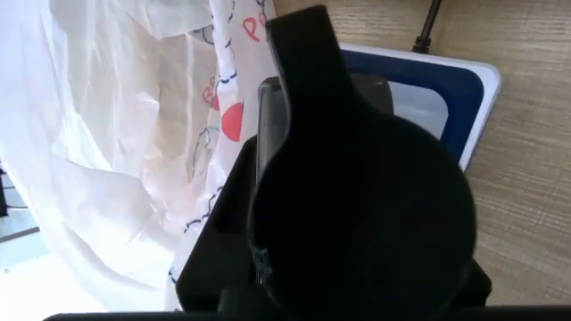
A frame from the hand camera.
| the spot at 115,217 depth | 26.7 cm |
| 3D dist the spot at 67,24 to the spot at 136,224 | 18.6 cm |
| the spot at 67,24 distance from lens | 24.7 cm |
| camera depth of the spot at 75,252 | 24.0 cm |
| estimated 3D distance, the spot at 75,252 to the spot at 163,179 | 10.9 cm |
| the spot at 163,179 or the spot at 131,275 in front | the spot at 131,275 |
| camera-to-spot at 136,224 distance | 28.0 cm |
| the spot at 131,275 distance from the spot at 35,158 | 12.5 cm |
